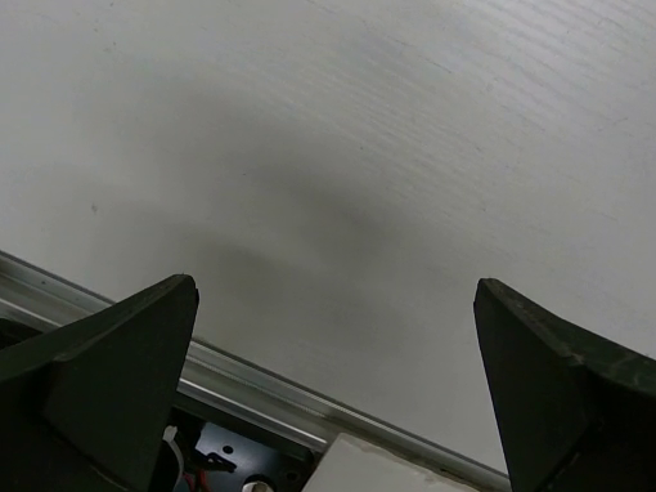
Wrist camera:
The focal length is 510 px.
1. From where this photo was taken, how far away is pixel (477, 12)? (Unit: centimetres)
Around 19.6 centimetres
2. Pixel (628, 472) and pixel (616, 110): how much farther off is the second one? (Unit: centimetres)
Around 13.6 centimetres
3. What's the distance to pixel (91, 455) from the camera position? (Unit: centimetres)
Around 9.6 centimetres
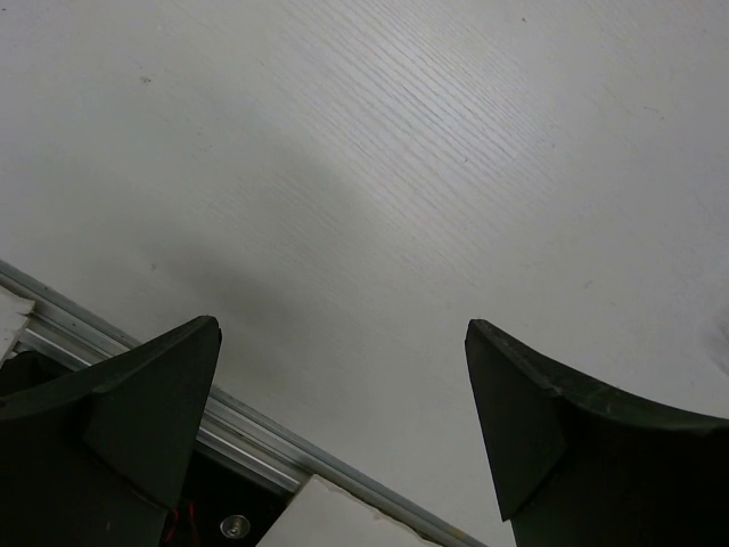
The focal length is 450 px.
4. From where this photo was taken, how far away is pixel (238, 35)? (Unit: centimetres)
Around 24.3 centimetres
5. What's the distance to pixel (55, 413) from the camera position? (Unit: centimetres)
Around 7.1 centimetres
